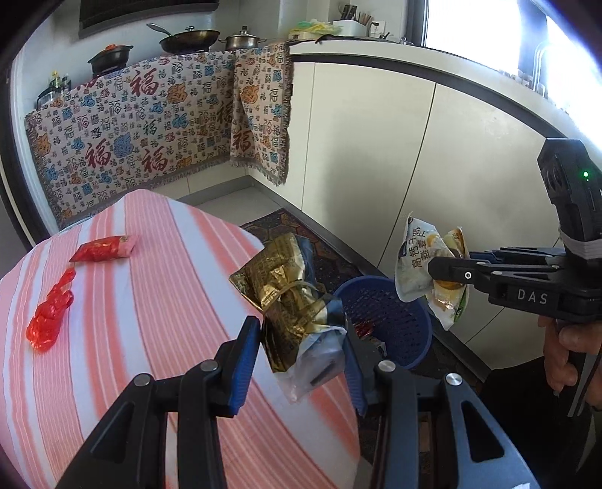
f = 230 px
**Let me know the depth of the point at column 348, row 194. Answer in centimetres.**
75.3 centimetres

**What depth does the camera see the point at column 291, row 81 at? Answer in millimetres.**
667 millimetres

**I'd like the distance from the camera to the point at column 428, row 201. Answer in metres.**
0.525 metres

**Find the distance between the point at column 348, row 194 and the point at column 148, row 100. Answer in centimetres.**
87.9 centimetres

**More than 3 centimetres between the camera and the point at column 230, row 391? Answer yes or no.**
Yes

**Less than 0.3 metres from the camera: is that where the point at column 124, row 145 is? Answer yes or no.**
No

